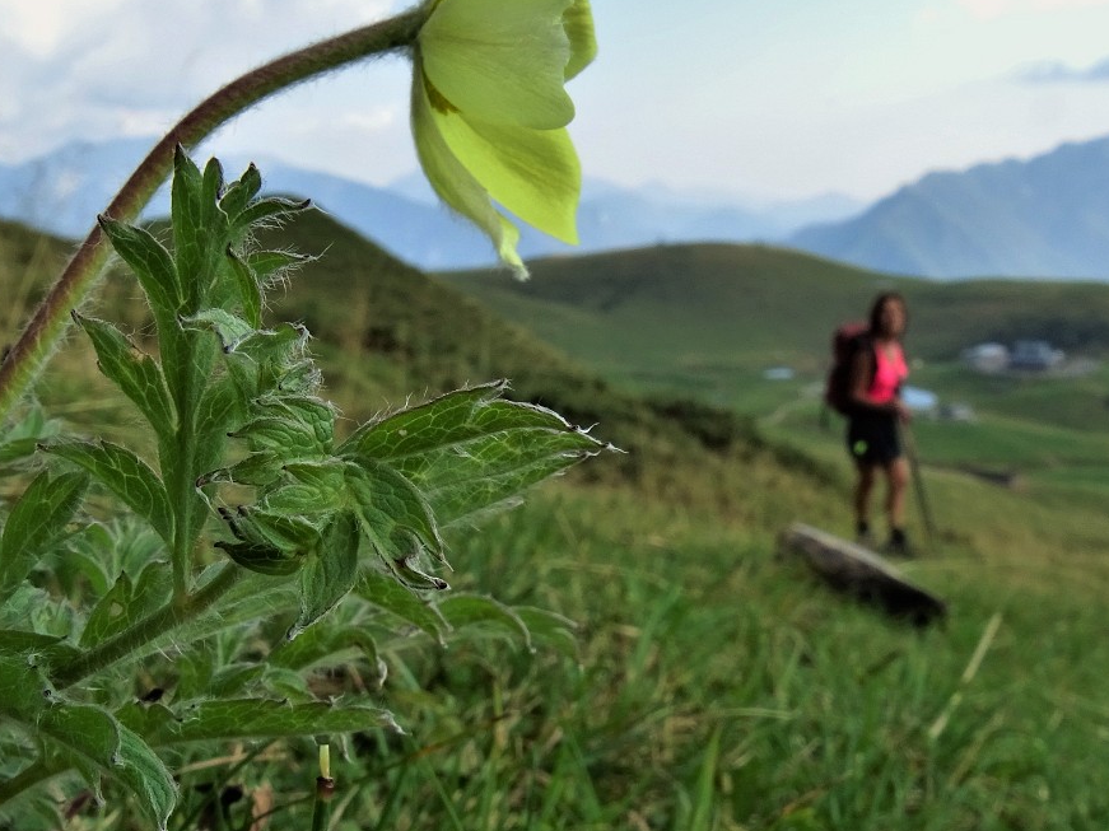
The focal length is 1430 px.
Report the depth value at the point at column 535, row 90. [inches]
8.0 in
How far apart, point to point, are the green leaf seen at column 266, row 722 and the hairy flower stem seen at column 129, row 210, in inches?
2.8 in
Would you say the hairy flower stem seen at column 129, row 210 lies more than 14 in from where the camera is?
no
